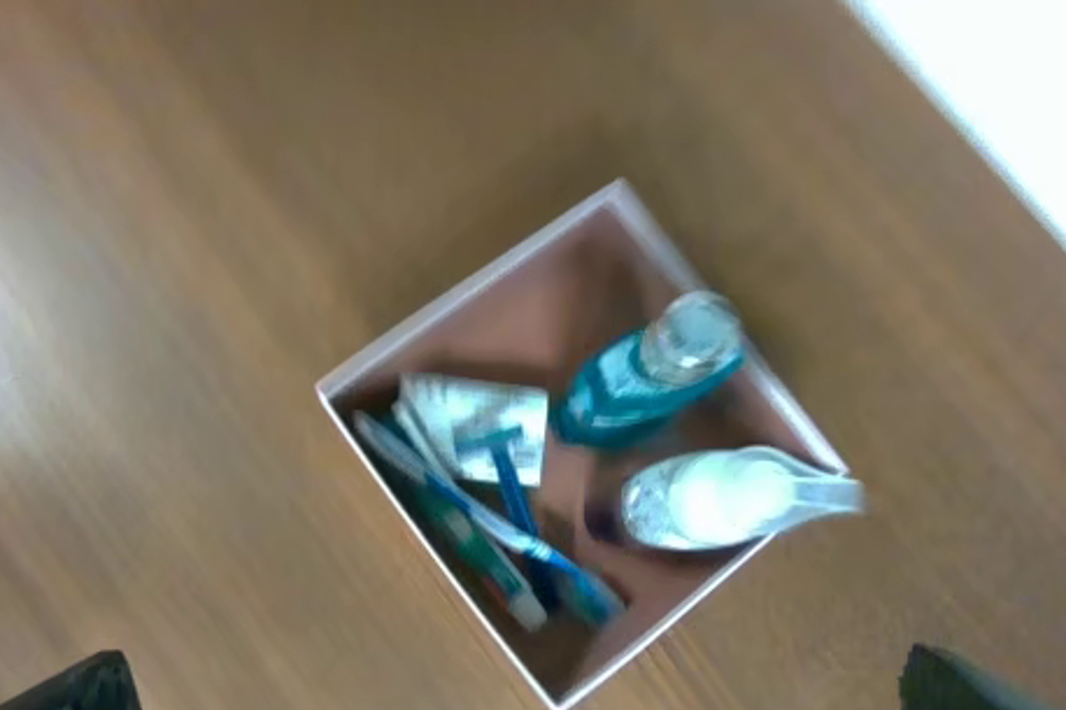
Q1. If the robot was trying to centre the small white bottle at <711, 494>, did its aim overshoot to the left?
(A) no
(B) yes
A1. (B) yes

Q2. If the photo were rotated 180 degrees, which side would the small white bottle at <711, 494> end up on, right or left?
(A) left
(B) right
A2. (A) left

Q3. Suppose the camera were aimed squarely at the green-and-white packet at <473, 420>. Which way, right or left, should it pan to center the teal bottle at <638, 371>?
(A) right
(B) left
A3. (A) right

Q4. If the photo were cut vertically halfway between the teal bottle at <638, 371> and the green-and-white packet at <473, 420>, would the green-and-white packet at <473, 420> be on the left or right piece?
(A) right
(B) left
A4. (B) left

